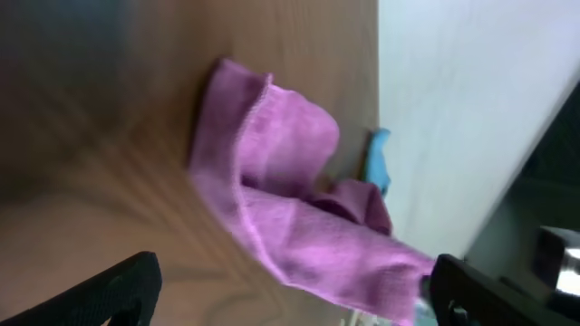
- Tell me the distance between the camera and the purple cloth at (282, 208).
- 23.9 cm.
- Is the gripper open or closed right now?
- Open
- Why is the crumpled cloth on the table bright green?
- It isn't green; it's pinkish purple.
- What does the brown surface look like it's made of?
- Wood, or something wood-look
- Quick one: pixel (299, 186) or pixel (467, 18), which is farther out from the camera?
- Pixel (467, 18).
- How far is pixel (515, 130) from where the picture was taken?
- 71.5 cm.
